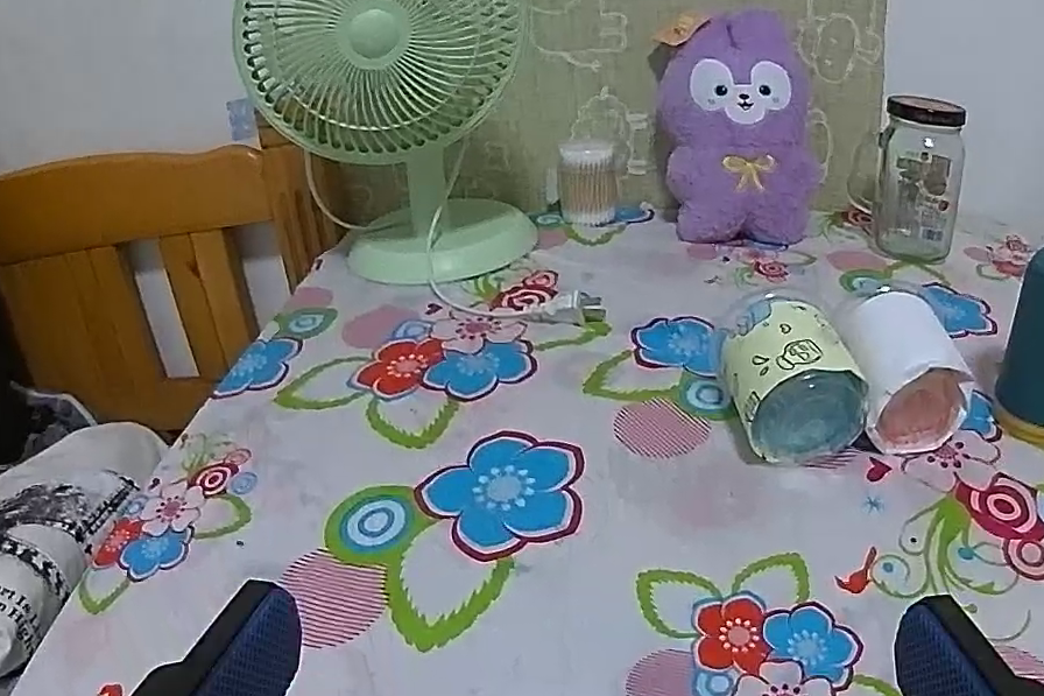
In a left-right mirrored copy of the photo, which side of the white cup at x=910, y=370 is the green desk fan on, left or right?
1. left 2. right
2.
Panning which way, left or right, would be sensible if you want the purple plush toy centred in the shot?
1. left 2. right
2.
Pulling a string tight with the purple plush toy as the anchor and the white cup at x=910, y=370 as the far end, which way does it stretch in the image, right or left?
1. left 2. right
2.
After the wrist spins the camera 180 degrees about its viewing axis, where does the pale yellow cup at x=794, y=360 appear, right or left?
1. right 2. left
2.
